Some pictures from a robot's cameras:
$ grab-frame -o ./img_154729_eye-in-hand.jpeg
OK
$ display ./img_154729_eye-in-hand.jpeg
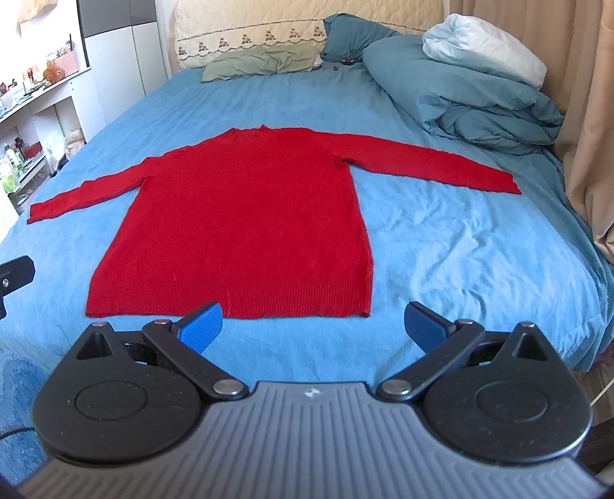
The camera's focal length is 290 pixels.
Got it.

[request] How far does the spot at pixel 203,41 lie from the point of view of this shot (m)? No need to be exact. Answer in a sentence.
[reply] That's 1.4 meters.
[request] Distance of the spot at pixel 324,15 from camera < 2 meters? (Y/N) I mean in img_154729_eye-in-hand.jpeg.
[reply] Y
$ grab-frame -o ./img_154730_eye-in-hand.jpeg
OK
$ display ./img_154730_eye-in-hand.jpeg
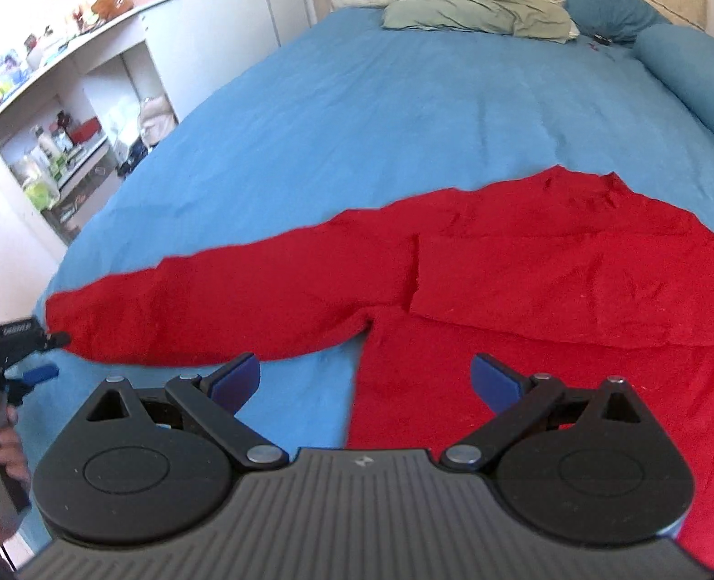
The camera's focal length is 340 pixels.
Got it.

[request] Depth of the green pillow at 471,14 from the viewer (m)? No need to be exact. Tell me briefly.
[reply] Estimated at 0.8 meters.
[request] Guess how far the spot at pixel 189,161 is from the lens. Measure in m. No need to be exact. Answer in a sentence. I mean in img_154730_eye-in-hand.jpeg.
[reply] It's 0.5 meters away.
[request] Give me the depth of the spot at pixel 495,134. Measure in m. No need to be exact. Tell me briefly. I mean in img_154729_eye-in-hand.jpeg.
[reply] 0.6 meters from the camera.
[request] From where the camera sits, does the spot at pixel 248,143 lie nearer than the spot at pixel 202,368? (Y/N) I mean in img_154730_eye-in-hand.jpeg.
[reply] N
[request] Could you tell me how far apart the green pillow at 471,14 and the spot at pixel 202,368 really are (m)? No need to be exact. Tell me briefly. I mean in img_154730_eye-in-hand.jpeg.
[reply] 1.2 meters or so.
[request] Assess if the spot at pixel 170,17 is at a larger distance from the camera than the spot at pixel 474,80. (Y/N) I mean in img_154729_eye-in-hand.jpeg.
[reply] Y
